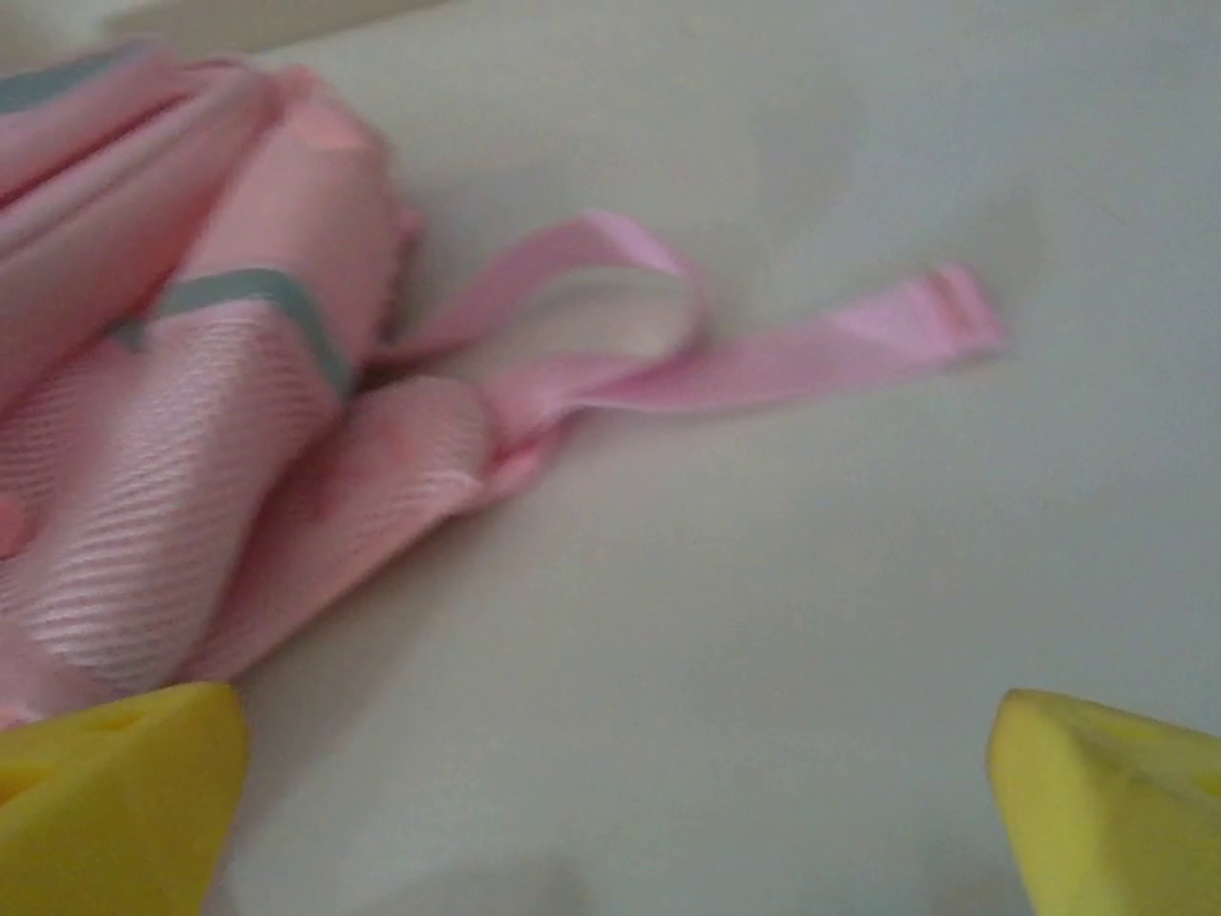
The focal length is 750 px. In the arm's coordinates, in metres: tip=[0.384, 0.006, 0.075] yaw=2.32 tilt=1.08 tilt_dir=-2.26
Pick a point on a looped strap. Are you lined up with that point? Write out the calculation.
Looped strap: at (764, 363)
Spot straight below the gripper: (687, 807)
Error right in the picture ~ 0.024 m
Error up in the picture ~ 0.106 m
Picture right, in the arm's axes = (cos(yaw), sin(yaw)) = (cos(2.32), sin(2.32)) = (-0.681, 0.732)
Picture up, in the arm's axes = (-sin(yaw), cos(yaw)) = (-0.732, -0.681)
Move = error right * picture right + error up * picture up = 0.024 * (-0.681, 0.732) + 0.106 * (-0.732, -0.681) = (-0.094, -0.055) m
New position = tip + move = (0.384, 0.006) + (-0.094, -0.055) = (0.290, -0.049) m
Distance to move = sqrt((-0.094)**2 + (-0.055)**2) = 0.109 m
Lined up (within 0.02 m)? 0.109 >= 0.02, so no
